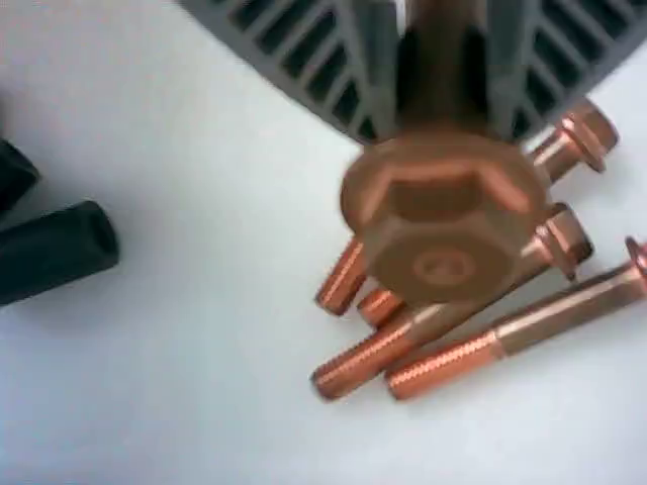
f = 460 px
(1) Is the point at (604,327) at less than 510 millimetres from the camera? (Y/N)
Solution: Y
(2) The point at (25,462) closer than the point at (110,47)? (Y/N)
Solution: N
(3) How far apart are the point at (80,288) and the point at (23,461) in real space, point to point, in millimetres? Reply in plain English.
Solution: It's about 106 millimetres.
(4) Depth of the point at (80,288) from the viewer, in millimetres? Reply in plain English.
Solution: The point at (80,288) sits about 237 millimetres away.
